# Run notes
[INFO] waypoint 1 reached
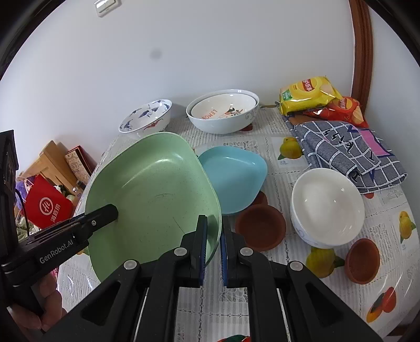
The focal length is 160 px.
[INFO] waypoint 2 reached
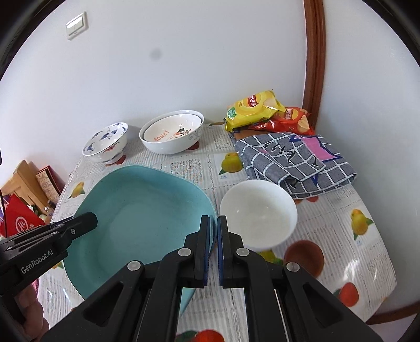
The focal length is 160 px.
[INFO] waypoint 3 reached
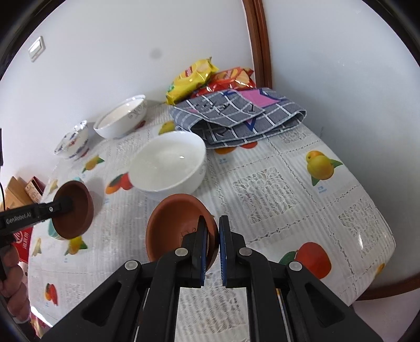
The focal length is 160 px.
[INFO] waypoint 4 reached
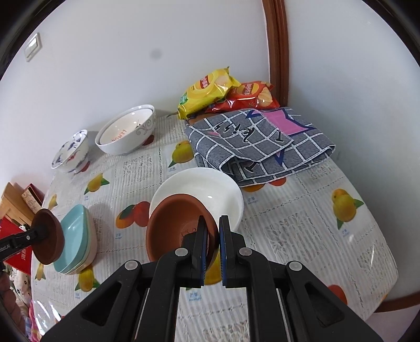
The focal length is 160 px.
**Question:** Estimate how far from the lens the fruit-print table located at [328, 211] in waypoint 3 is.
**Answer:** Approx. 0.185 meters

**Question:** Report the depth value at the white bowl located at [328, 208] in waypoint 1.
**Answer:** Approx. 0.209 meters

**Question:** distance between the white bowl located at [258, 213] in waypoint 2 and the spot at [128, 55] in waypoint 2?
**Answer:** Approx. 0.585 meters

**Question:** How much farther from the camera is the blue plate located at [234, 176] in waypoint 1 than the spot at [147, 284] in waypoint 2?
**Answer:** 0.247 meters

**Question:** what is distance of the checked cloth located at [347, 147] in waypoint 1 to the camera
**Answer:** Approx. 0.260 meters

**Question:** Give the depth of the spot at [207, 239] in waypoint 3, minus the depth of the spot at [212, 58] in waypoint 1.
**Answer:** -0.296 meters

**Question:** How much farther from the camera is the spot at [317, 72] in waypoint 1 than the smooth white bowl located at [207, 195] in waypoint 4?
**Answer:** 0.136 meters

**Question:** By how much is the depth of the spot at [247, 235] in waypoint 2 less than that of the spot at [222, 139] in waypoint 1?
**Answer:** 0.129 meters

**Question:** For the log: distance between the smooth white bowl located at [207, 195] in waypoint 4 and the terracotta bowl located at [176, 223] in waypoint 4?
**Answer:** Approx. 0.109 meters

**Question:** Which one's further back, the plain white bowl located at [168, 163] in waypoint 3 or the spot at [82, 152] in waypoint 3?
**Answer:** The spot at [82, 152] in waypoint 3

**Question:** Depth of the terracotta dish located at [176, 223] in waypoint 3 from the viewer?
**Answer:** Approx. 0.129 meters

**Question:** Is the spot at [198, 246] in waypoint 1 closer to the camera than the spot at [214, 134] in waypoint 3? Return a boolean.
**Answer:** True

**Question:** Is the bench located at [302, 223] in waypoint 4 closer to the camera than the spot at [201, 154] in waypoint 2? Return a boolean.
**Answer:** True

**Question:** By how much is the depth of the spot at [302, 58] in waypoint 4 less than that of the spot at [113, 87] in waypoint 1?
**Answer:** 0.101 meters

